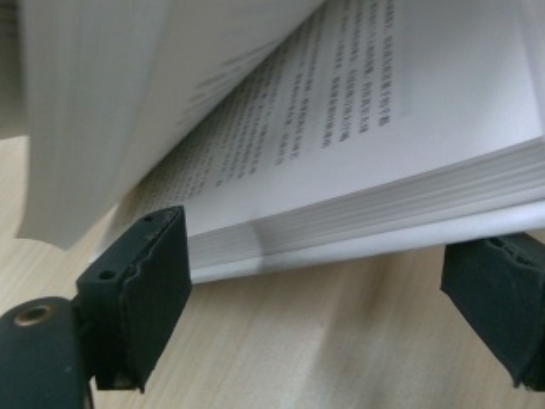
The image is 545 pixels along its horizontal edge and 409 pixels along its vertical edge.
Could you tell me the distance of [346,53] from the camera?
0.409ft

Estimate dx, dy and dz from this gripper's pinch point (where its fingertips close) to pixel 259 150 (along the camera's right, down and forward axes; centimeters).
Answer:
(-1.6, -2.7, 2.0)

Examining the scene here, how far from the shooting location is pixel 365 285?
0.156 metres

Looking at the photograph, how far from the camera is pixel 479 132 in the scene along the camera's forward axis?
0.077 metres

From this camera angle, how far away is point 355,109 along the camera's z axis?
10.8 centimetres

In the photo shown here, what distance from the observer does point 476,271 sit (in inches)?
3.08

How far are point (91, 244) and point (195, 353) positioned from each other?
10.6cm

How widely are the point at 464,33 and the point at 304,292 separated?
0.116 metres

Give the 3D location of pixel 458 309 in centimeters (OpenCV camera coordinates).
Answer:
(4.4, 2.5, 8.6)

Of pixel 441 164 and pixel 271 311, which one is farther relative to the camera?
pixel 271 311

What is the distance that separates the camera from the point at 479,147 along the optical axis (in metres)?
0.076

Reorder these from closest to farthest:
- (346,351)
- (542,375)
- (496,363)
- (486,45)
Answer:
(542,375), (486,45), (496,363), (346,351)

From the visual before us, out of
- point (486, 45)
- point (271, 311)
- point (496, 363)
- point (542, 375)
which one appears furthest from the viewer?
point (271, 311)

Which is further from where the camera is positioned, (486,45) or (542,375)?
(486,45)

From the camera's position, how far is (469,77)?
8.6 cm

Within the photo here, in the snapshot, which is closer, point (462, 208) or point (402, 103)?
point (462, 208)

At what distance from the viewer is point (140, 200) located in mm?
184

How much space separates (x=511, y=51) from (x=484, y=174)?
0.100 ft

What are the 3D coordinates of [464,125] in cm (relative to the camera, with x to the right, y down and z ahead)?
(4.2, -1.8, 8.1)

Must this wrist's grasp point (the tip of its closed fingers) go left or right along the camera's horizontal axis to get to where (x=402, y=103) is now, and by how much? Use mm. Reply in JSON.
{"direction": "right", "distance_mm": 23}

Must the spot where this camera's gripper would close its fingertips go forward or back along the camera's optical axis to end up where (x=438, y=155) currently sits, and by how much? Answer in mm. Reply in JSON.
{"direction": "back", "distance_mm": 32}

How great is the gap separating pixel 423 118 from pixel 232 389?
0.132 m

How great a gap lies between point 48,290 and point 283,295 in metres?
0.152

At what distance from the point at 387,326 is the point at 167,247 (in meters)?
0.101

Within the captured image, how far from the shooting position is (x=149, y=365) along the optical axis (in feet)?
0.240

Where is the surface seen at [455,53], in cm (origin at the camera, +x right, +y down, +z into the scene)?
(4.7, -3.8, 9.3)

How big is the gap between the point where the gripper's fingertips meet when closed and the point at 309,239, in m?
0.004
